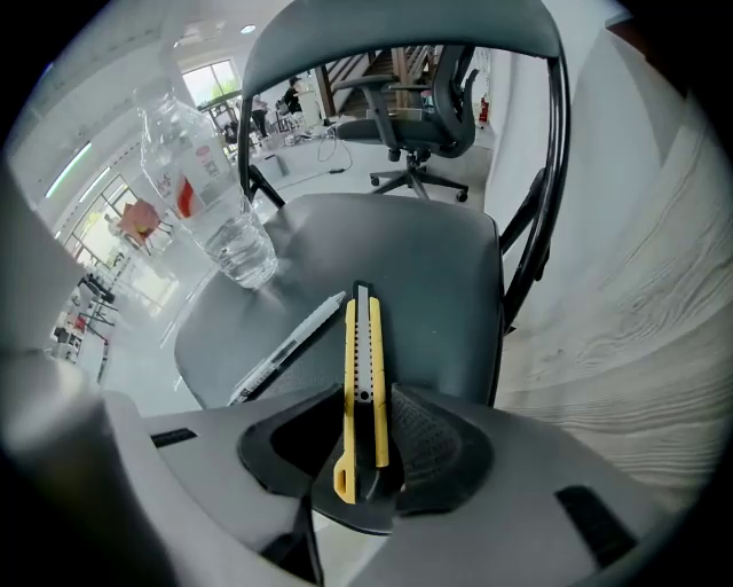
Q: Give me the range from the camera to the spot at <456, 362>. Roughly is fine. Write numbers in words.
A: Twelve centimetres.
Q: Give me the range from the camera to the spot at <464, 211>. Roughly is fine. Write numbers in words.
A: Twenty-two centimetres.
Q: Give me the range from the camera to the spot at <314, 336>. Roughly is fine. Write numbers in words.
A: Fourteen centimetres.
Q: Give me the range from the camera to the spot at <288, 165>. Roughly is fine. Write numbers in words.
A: One hundred fifty centimetres.
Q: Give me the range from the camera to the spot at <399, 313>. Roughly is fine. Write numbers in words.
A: Fifteen centimetres.
